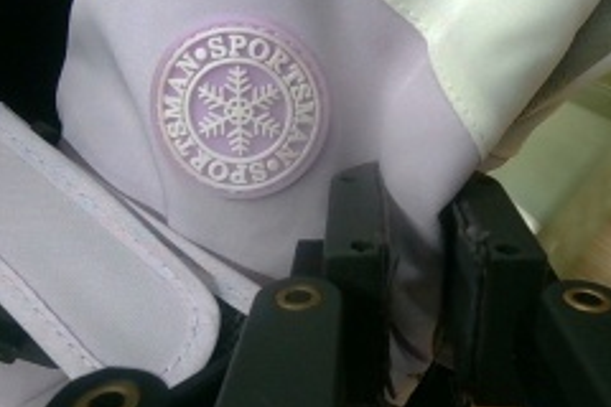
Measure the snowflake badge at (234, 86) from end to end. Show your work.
True size ≈ 2.9 cm
Endpoints: (217, 26), (265, 193)
Size in the image = √((265 − 217)² + (193 − 26)²) = 174 px
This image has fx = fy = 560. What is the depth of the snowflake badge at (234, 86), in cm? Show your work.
Depth = focal length × true size / size in the image = 560 × 2.9 / 174 = 9.3 cm
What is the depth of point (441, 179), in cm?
9.3
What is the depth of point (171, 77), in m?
0.092
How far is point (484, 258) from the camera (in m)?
0.078
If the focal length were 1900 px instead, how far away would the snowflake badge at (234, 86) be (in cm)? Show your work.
Depth = focal length × true size / size in the image = 1900 × 2.9 / 174 = 31.7 cm
